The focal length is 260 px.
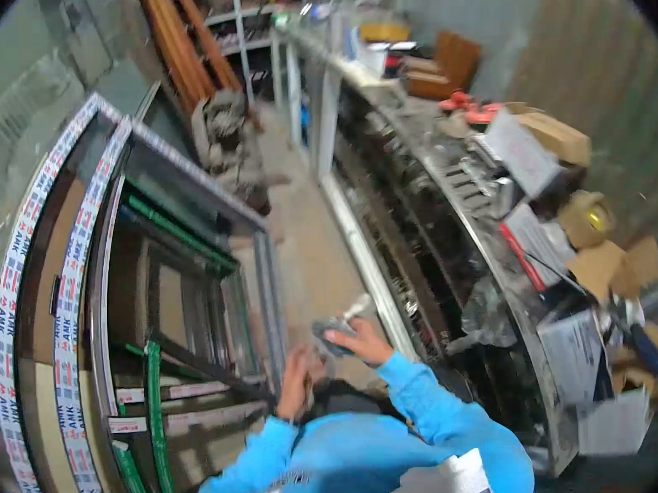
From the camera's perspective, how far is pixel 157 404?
45.8 cm

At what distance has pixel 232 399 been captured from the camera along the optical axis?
103.3cm

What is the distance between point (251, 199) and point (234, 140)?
361mm

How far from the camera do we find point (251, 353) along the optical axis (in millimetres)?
1257

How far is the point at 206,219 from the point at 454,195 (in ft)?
3.612

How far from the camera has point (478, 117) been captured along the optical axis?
64.4cm

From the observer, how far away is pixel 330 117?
1350 millimetres

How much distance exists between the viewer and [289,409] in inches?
16.20

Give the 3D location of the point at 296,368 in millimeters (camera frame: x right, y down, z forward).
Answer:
(-61, 233, 457)

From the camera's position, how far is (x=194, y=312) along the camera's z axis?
1453 mm

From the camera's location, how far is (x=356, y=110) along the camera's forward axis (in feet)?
3.893

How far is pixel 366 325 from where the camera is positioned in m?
0.474

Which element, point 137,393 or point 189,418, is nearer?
point 137,393

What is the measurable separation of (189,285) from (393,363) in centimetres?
150.9

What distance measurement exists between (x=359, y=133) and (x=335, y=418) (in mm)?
1232

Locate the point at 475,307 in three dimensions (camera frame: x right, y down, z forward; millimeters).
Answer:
(443, 181, 677)

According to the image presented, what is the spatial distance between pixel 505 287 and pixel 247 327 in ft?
4.137

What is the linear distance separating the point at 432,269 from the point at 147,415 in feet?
3.429

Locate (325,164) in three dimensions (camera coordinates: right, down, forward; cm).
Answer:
(-2.0, -54.6, 167.9)
